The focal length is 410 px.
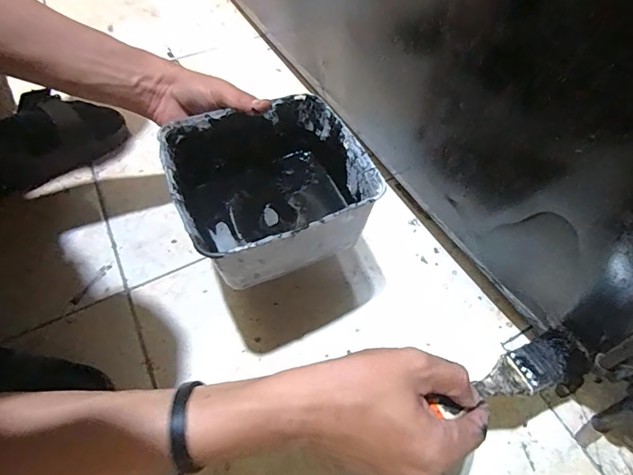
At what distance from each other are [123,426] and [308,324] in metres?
0.22

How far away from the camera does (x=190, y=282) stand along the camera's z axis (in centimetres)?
47.4

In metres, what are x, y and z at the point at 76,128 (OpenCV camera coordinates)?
(-0.318, -0.147, 0.590)

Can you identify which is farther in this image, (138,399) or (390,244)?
(390,244)

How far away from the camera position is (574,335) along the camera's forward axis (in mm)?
342

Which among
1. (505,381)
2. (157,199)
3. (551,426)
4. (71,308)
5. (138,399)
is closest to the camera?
(138,399)

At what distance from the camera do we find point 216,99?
406mm

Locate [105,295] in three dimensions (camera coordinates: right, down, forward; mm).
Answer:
(-223, 62, 469)

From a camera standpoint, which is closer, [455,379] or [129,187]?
[455,379]

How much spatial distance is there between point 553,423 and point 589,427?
3.4 centimetres

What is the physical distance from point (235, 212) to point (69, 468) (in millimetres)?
241

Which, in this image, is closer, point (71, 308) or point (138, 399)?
point (138, 399)

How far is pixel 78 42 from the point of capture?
0.39 metres

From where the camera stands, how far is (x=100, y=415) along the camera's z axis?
0.25 meters

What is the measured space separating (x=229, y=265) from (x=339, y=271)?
6.47 inches

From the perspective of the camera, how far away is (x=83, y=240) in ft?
1.69

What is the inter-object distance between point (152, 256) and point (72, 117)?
24.8 centimetres

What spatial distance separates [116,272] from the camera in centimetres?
48.6

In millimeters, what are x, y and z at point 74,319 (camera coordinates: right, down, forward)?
(-241, 83, 447)

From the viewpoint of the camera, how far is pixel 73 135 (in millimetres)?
588

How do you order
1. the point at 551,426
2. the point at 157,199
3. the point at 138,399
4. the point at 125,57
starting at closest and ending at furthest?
the point at 138,399
the point at 551,426
the point at 125,57
the point at 157,199

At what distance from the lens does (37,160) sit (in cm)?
56.3

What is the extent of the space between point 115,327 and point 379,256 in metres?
0.29
